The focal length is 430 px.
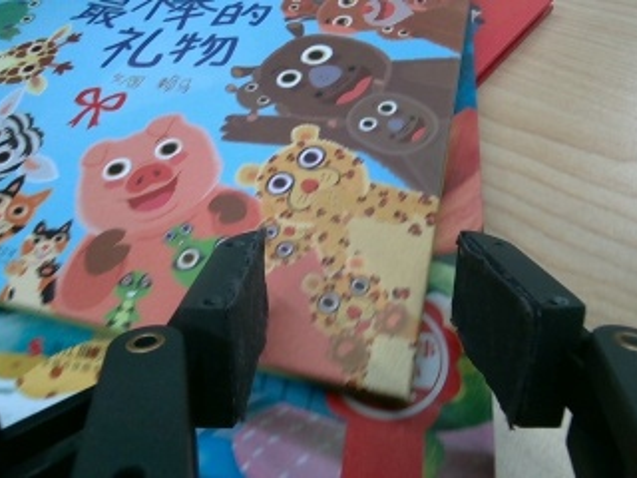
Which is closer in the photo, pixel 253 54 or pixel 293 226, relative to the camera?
pixel 293 226

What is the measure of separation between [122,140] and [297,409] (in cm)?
11.2

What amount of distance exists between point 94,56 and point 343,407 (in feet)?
0.58

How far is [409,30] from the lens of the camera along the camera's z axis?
0.17 metres

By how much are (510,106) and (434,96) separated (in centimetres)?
5.1

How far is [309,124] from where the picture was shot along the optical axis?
5.73 inches

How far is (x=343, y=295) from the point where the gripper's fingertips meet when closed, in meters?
0.009

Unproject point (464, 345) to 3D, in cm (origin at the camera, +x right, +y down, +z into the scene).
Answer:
(3.3, 2.4, 9.6)

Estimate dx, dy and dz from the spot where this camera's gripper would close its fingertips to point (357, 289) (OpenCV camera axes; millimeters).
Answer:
(-1, 7, 0)

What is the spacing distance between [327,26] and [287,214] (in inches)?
3.63

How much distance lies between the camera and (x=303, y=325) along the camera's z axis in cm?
10.4

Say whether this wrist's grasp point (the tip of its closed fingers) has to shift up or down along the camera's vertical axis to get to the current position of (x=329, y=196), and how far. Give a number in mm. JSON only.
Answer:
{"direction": "up", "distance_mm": 19}

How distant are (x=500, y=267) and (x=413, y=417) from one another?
0.146 feet

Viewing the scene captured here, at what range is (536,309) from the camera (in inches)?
2.57

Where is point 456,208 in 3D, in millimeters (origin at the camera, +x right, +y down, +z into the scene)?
(42, -9, 130)

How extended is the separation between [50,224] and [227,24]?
0.357ft

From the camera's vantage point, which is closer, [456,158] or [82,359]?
[82,359]

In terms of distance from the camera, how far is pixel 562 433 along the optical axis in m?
0.11

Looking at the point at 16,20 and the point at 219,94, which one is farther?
the point at 16,20

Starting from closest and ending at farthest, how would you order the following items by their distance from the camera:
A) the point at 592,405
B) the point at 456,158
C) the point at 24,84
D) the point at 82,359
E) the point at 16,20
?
the point at 592,405 < the point at 82,359 < the point at 456,158 < the point at 24,84 < the point at 16,20

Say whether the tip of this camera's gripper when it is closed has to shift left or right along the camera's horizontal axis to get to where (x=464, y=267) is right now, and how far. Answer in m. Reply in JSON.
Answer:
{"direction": "right", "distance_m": 0.019}

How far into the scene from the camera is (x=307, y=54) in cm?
16.6

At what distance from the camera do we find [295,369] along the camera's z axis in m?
0.10

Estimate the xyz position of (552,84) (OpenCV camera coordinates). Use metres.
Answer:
(0.098, -0.065, 0.179)

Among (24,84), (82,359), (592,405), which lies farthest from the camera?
(24,84)

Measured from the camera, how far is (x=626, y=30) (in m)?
0.19

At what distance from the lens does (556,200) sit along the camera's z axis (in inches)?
5.85
